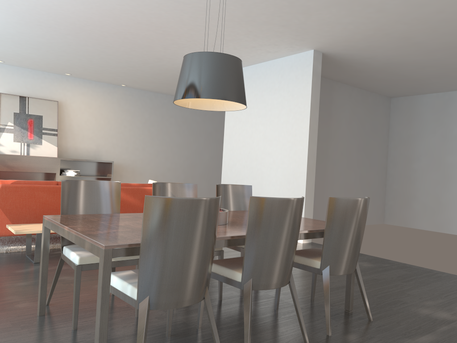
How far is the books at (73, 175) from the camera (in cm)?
921.8
